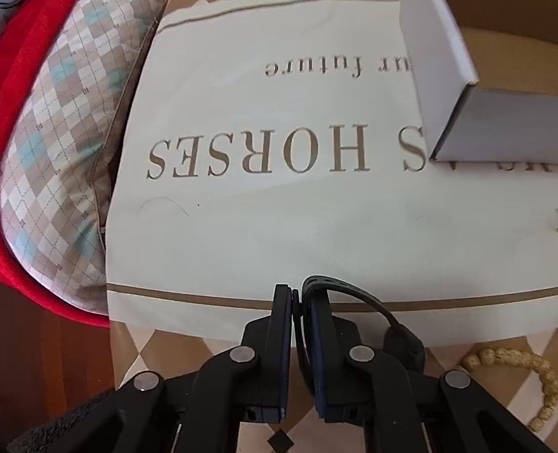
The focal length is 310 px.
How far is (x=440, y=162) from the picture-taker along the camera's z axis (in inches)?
6.16

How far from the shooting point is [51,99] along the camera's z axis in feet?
0.743

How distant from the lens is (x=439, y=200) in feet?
0.500

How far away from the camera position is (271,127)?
0.599ft

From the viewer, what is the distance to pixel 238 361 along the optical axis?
7.1 centimetres

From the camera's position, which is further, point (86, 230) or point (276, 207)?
point (86, 230)

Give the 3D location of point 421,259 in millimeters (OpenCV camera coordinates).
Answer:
(73, 18, 149)

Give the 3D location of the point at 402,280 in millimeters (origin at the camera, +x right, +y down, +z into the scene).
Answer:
(63, 28, 149)

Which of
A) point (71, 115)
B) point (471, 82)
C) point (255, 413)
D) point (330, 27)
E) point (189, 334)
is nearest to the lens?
point (255, 413)

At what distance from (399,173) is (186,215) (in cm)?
12.6

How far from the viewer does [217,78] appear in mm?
201

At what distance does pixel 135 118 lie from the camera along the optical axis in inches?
8.30

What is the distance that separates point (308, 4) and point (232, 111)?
113 millimetres

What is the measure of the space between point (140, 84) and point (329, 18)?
0.525ft

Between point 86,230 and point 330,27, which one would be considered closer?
point 330,27

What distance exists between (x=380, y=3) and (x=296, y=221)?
0.185 metres

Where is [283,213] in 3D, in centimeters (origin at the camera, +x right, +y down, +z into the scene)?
(0.3, -0.7, 17.0)

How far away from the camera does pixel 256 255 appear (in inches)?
6.63

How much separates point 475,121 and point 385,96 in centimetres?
7.2

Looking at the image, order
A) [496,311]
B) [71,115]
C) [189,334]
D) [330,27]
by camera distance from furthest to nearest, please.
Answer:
[71,115], [330,27], [189,334], [496,311]

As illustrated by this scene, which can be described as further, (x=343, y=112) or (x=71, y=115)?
(x=71, y=115)

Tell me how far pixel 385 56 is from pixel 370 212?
110 millimetres

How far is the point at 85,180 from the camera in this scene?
0.828 feet
